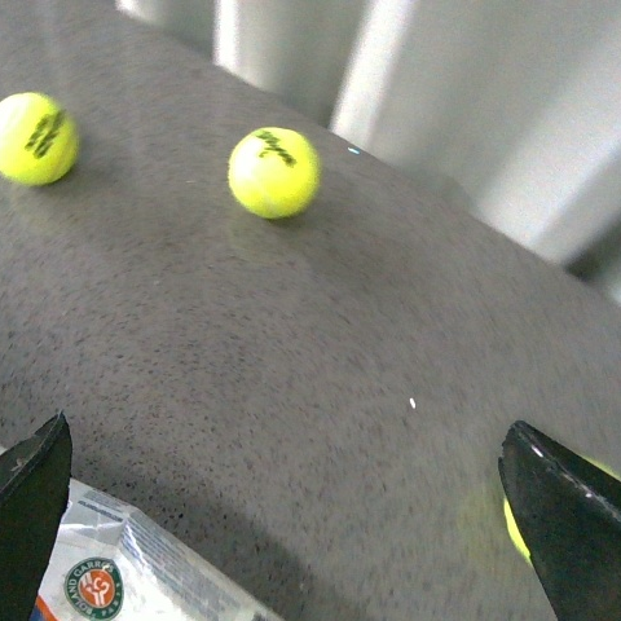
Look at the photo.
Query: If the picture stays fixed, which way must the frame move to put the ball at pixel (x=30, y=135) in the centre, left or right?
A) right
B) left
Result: B
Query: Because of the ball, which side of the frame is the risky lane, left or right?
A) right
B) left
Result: B
